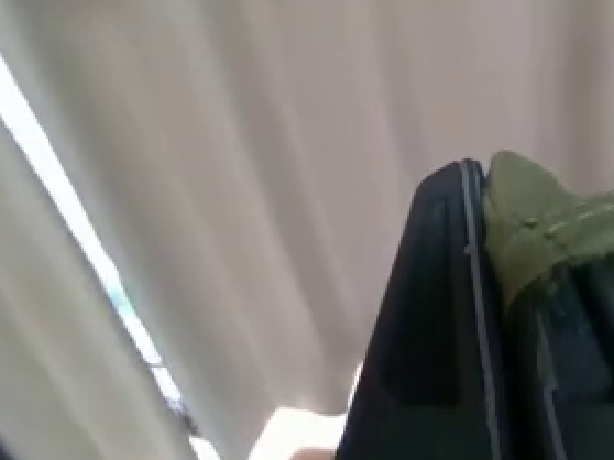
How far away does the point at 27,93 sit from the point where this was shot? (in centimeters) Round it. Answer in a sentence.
Relative to the camera, the point at 27,93 sits at a depth of 74 cm.
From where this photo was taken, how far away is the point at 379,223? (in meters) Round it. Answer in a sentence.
The camera sees the point at 379,223 at a depth of 1.00 m.
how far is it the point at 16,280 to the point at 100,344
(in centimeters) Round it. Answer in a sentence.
A string stretched from the point at 16,280 to the point at 100,344 would measure 12 cm.
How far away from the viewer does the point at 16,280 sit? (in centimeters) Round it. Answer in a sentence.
The camera sees the point at 16,280 at a depth of 89 cm.
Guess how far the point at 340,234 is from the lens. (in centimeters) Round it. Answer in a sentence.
Measured from the camera, the point at 340,234 is 101 cm away.
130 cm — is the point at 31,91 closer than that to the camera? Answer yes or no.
yes
